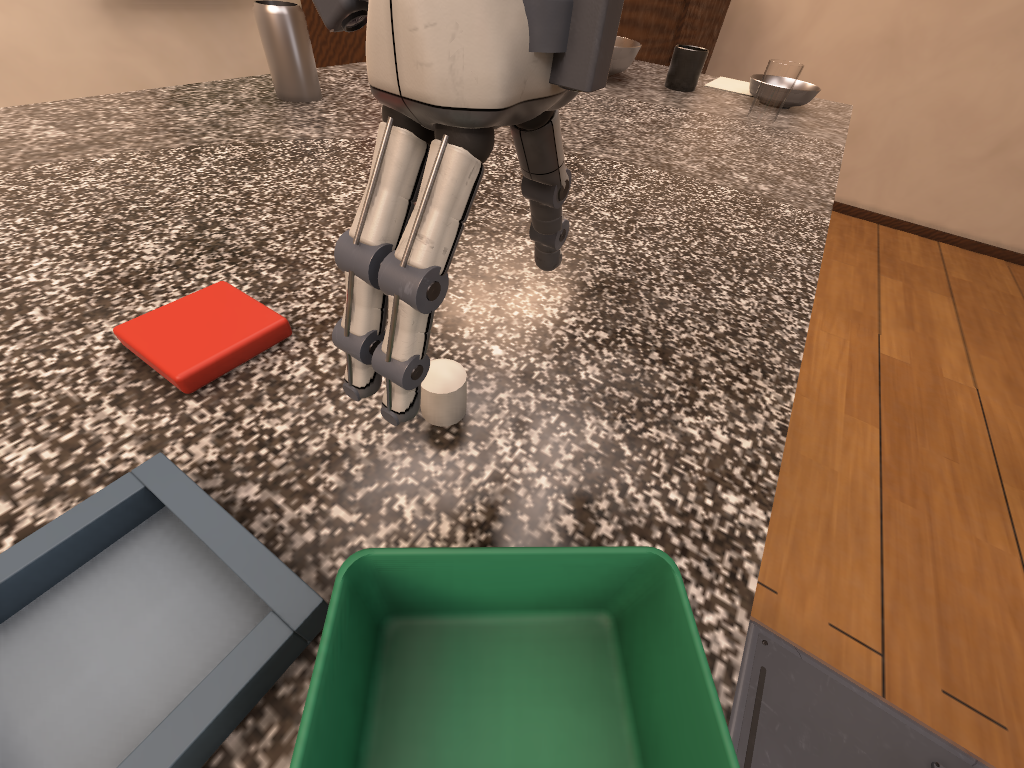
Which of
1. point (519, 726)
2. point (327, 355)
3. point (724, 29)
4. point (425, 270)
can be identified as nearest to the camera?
point (425, 270)

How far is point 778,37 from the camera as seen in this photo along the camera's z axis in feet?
9.058

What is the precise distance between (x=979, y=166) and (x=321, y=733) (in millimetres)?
4238

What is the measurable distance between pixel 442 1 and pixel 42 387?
1.163 feet

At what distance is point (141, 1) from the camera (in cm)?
155.3

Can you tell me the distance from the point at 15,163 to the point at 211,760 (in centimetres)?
70.8

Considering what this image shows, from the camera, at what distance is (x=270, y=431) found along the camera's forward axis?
0.262 metres

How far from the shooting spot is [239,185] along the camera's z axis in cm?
49.6

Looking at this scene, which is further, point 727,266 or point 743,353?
point 727,266

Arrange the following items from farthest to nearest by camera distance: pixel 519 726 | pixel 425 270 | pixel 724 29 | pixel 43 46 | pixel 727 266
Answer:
pixel 724 29
pixel 43 46
pixel 727 266
pixel 519 726
pixel 425 270

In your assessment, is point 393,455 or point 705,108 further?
point 705,108

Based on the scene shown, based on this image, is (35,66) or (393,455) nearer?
(393,455)

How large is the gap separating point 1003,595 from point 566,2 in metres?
1.909

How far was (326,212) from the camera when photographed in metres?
0.469

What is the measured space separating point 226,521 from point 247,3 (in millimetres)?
2631

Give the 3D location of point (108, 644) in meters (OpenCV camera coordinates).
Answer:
(-0.177, 0.115, 0.177)

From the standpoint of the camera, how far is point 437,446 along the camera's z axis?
0.871 ft

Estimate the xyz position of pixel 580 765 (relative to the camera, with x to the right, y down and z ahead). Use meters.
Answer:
(0.028, 0.156, 0.164)

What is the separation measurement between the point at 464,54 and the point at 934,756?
1.205 m

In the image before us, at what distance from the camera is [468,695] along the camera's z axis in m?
0.176

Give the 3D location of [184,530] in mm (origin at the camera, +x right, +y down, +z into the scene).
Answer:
(-173, 77, 213)

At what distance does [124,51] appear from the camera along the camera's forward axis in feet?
5.165

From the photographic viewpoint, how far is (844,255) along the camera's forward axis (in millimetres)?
2603
